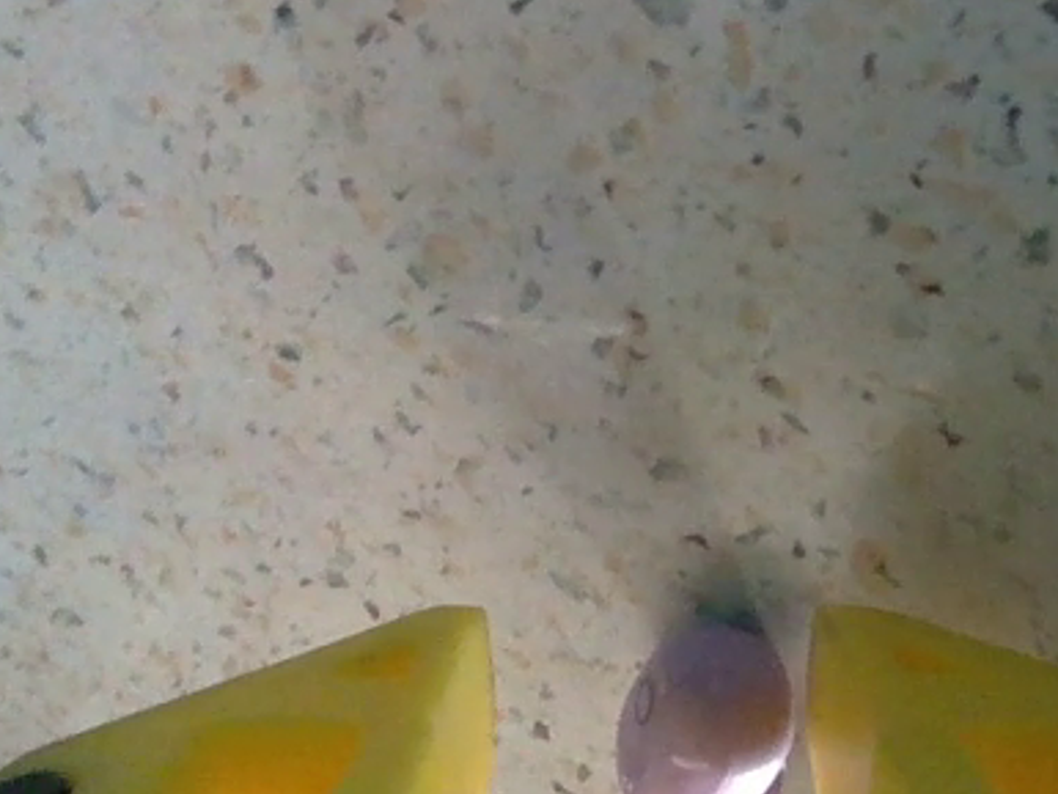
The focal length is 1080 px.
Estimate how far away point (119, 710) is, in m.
0.165
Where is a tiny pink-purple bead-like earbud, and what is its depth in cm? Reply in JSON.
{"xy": [704, 729], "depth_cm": 9.5}
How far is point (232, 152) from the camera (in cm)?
10.2
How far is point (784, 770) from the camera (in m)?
0.101
